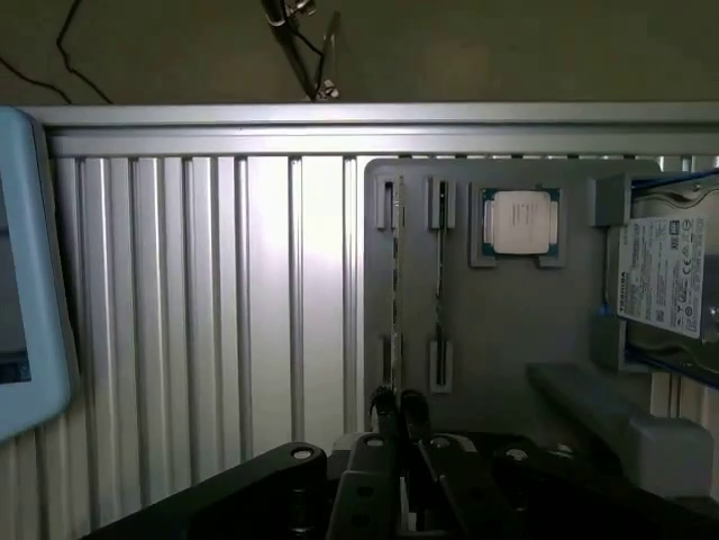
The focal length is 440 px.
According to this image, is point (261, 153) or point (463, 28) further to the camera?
point (463, 28)

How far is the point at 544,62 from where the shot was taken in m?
1.130

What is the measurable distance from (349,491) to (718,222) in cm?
21.6

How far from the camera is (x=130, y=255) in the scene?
32.4 centimetres

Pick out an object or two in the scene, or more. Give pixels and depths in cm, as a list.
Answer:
- worktop [225,314]: 32.6 cm
- grey holder tray [506,326]: 31.2 cm
- hard drive [672,276]: 23.3 cm
- processor [521,222]: 29.4 cm

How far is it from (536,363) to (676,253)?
11.8 cm

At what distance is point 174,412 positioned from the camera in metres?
0.331

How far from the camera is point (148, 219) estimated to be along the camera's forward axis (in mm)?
323

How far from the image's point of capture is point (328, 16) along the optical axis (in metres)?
1.133

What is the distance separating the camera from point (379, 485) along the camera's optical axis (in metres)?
0.087

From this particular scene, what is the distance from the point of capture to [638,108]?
308mm

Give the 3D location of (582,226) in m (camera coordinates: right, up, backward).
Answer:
(0.156, 0.034, -0.306)

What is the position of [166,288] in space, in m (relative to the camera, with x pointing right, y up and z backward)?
(-0.142, -0.010, -0.326)

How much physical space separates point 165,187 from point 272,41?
100.3cm

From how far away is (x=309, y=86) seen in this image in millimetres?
681

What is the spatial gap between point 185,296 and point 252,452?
0.127 metres

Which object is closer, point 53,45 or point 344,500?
point 344,500

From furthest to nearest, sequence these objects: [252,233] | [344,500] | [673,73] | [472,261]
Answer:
[673,73]
[252,233]
[472,261]
[344,500]
